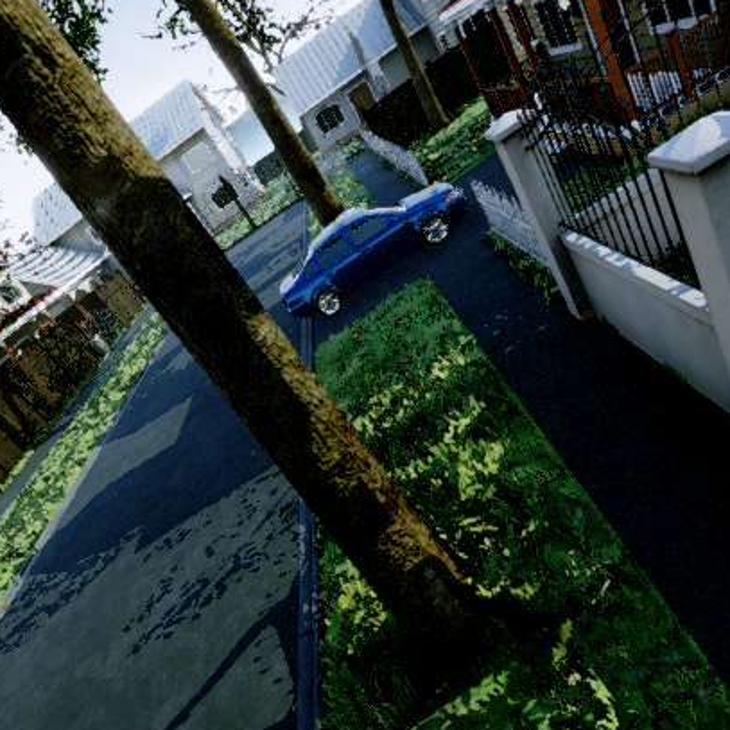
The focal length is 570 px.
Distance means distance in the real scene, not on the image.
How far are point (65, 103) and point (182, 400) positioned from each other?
1223 cm

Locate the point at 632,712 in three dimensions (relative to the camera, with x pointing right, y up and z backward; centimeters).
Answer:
(162, -212, -341)

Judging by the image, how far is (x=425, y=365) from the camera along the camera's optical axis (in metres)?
8.30

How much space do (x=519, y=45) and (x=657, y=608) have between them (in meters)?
20.9

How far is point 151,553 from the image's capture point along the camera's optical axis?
28.2 ft

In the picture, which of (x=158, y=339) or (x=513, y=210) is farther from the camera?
(x=158, y=339)

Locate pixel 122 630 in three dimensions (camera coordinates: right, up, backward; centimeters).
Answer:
(-326, -357, -727)

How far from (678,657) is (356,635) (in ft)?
8.79

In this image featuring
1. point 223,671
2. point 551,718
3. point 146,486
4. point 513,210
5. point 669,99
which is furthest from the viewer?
point 146,486

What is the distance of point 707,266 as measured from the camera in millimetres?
3654

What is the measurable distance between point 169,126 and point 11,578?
3747 cm

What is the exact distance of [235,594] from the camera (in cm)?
661

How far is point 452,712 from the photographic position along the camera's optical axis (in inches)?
158

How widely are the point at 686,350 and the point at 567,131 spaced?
8.61 meters

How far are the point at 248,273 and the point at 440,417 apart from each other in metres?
18.3

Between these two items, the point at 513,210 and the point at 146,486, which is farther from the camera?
the point at 146,486

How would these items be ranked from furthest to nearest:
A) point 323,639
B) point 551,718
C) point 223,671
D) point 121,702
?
1. point 121,702
2. point 223,671
3. point 323,639
4. point 551,718

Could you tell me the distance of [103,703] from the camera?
20.4 ft

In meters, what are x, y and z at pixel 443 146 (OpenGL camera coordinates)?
(2.60, 7.31, -20.27)

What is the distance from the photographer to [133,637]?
7.00 metres

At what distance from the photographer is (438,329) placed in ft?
29.4

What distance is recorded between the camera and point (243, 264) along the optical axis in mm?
26481

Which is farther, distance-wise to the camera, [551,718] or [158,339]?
[158,339]
